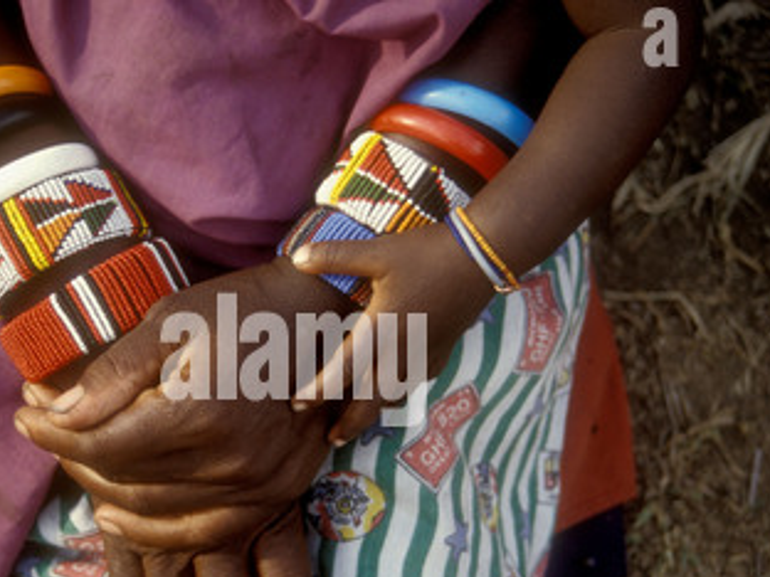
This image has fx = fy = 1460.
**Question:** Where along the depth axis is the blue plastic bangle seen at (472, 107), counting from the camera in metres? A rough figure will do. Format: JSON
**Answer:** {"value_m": 0.62}

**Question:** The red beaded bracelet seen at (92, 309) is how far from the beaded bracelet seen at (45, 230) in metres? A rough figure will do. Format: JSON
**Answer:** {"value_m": 0.04}

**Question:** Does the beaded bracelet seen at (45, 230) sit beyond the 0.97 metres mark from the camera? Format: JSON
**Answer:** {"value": false}

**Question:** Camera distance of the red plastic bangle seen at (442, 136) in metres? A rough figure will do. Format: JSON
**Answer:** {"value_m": 0.62}

